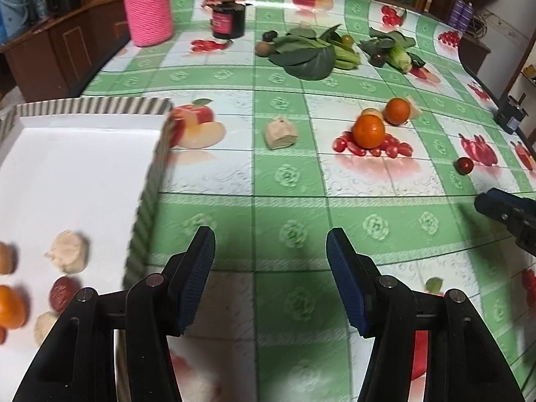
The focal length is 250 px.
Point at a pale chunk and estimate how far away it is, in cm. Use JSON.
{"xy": [281, 132], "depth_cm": 20.5}
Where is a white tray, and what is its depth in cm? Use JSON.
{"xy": [71, 169], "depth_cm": 17.7}
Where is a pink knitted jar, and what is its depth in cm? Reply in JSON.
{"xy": [148, 3], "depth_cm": 28.4}
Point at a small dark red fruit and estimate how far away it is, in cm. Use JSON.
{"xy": [465, 166], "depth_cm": 21.9}
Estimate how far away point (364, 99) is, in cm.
28.9
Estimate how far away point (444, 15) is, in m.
1.021
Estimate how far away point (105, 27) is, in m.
0.903
